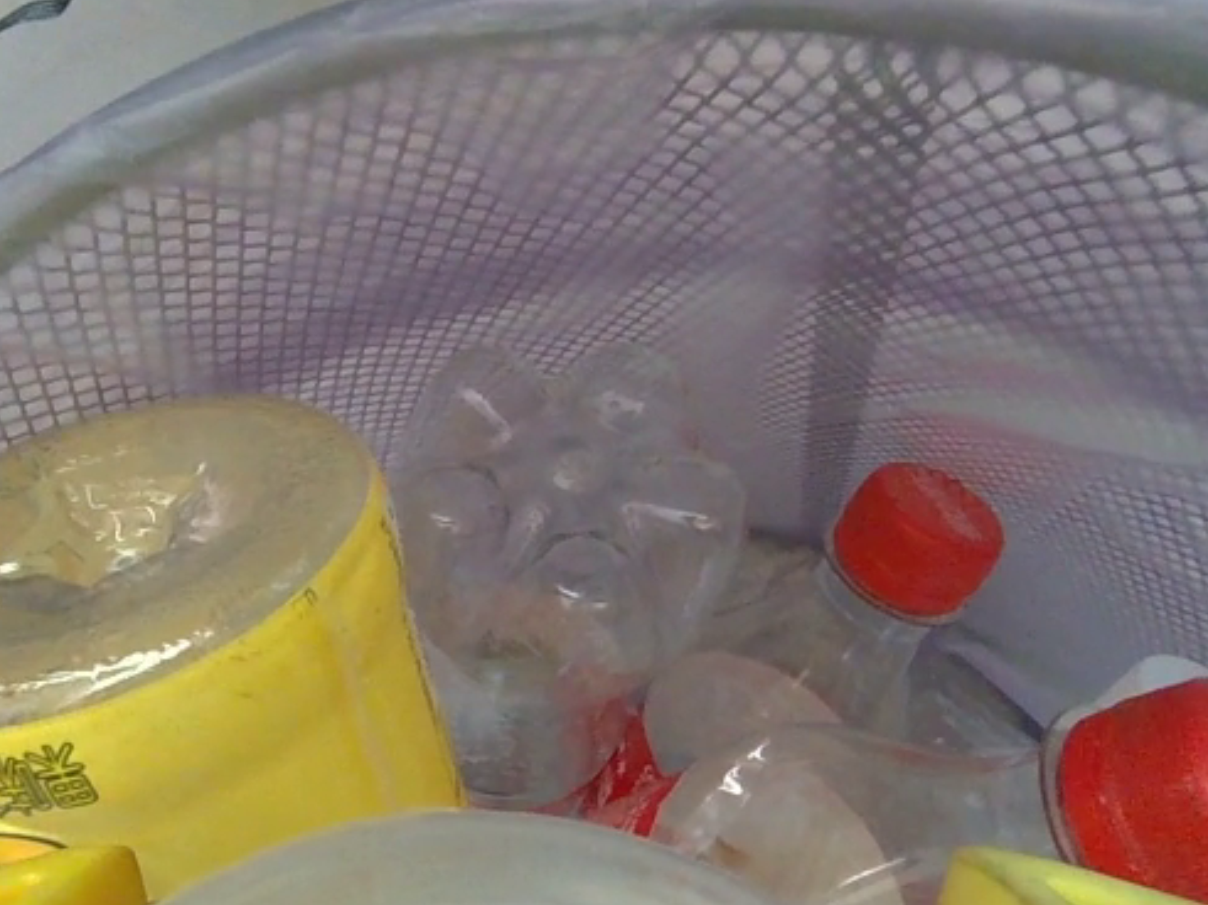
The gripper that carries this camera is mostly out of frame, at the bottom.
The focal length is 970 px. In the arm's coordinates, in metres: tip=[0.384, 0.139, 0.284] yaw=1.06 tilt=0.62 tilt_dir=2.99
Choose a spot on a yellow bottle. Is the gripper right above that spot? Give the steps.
Yellow bottle: pixel (141, 650)
Going straight down, the gripper lands at: (542, 896)
Gap right in the image: about -0.035 m
Gap up in the image: about 0.024 m
Image right, in the arm's axes = (cos(yaw), sin(yaw)) = (cos(1.06), sin(1.06)) = (0.489, 0.872)
Image up, in the arm's axes = (-sin(yaw), cos(yaw)) = (-0.872, 0.489)
Move = gap right * image right + gap up * image up = -0.035 * (0.489, 0.872) + 0.024 * (-0.872, 0.489) = (-0.038, -0.019) m
Goal = tip + move = (0.384, 0.139) + (-0.038, -0.019) = (0.346, 0.120) m
Length of the move = sqrt((-0.038)^2 + (-0.019)^2) = 0.042 m
Lined up (within 0.02 m)? 0.042 >= 0.02, so no
